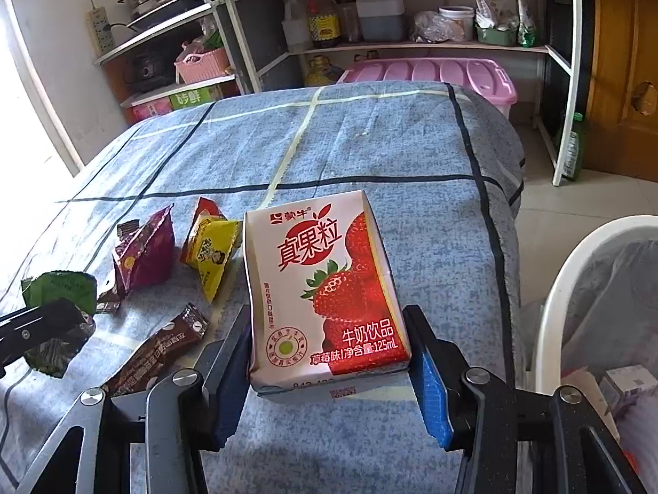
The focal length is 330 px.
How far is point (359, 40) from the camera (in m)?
1.064
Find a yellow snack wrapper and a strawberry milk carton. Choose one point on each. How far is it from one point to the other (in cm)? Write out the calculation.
Yellow snack wrapper: at (212, 237), depth ≈ 18.6 cm
Strawberry milk carton: at (328, 327), depth ≈ 9.9 cm
Gap in the image plane ≈ 7.3 cm
Depth gap = 18.6 - 9.9 = 8.7 cm
Straight-line distance = √(gap in the image plane² + depth gap²) = √(7.3² + 8.7²) = 11.4 cm
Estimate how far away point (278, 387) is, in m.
0.091
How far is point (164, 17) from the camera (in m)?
0.868
